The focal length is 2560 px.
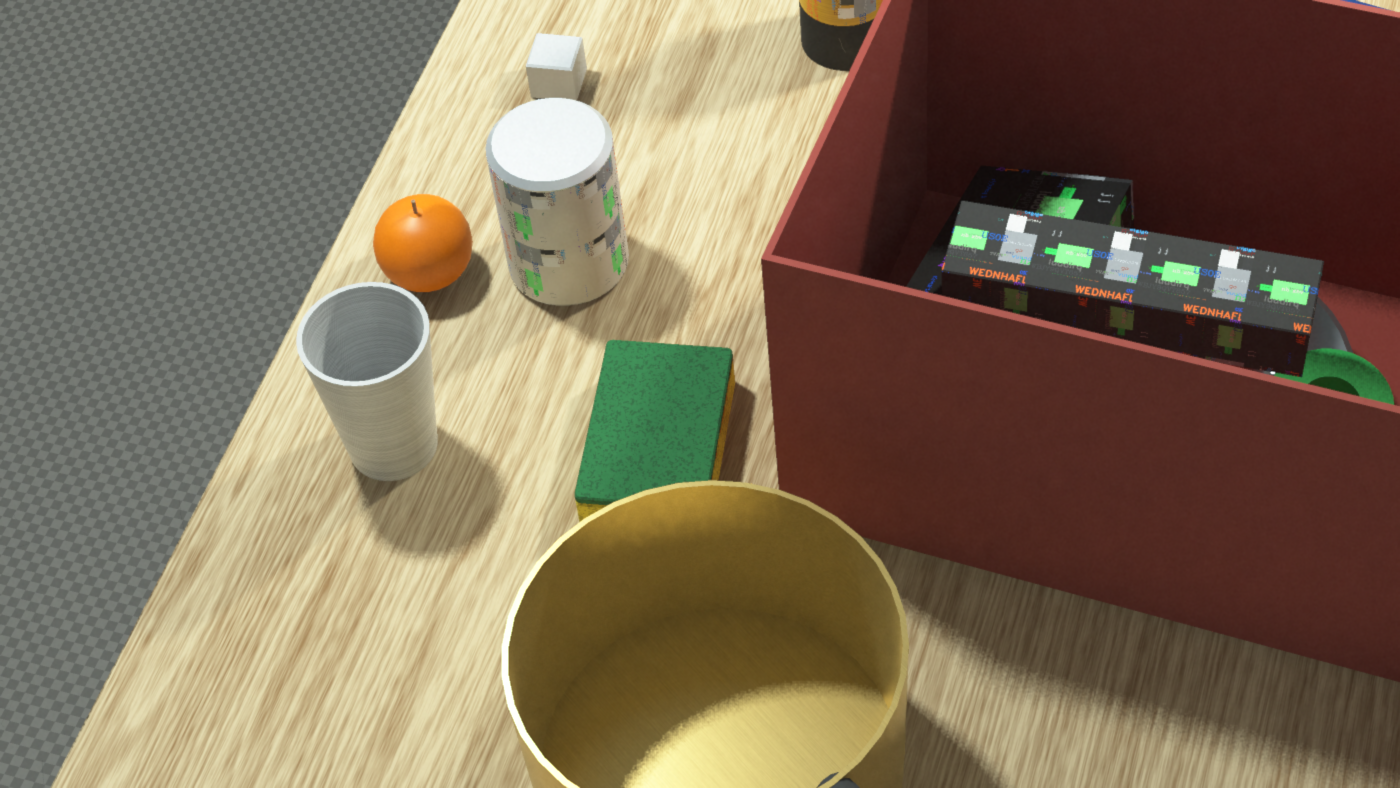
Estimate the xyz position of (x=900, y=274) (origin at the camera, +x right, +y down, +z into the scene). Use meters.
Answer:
(0.120, -0.072, 1.533)

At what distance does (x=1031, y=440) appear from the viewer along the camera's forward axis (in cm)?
129.6

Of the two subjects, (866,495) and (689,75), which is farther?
(689,75)

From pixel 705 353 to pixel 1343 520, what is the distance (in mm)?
392

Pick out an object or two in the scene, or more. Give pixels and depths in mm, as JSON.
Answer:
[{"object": "can", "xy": [558, 200], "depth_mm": 1464}, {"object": "sponge", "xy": [654, 420], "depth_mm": 1446}]

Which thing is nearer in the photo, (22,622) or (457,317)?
(457,317)

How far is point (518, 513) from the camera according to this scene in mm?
1450

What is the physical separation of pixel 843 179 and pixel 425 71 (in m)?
0.413

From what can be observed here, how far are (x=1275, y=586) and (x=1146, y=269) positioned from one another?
0.582 ft

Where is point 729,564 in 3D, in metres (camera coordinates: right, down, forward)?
(0.016, 0.091, 1.364)

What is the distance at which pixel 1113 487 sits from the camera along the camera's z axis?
130.1 centimetres

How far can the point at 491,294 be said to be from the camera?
5.093 feet

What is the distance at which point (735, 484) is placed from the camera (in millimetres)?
1310

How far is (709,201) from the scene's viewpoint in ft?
5.205

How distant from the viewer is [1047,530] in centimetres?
135.2

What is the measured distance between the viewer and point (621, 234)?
1.527 metres

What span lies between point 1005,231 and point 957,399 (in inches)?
4.63

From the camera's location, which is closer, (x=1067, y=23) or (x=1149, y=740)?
(x=1149, y=740)
